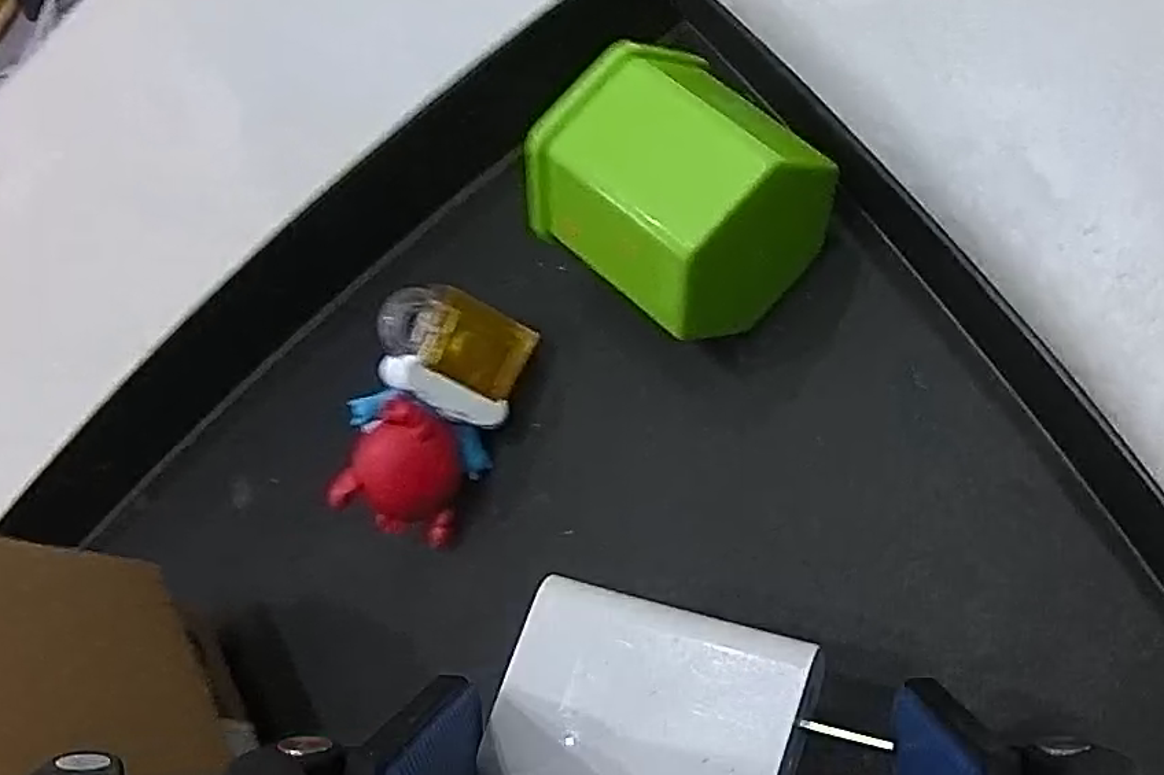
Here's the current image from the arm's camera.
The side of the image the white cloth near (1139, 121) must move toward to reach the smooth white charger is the left.
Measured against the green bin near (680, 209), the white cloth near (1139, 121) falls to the right in the image.
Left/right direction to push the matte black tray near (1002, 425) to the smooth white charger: left.
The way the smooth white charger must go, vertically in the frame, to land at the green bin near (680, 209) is up.
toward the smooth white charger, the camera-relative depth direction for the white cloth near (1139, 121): closer
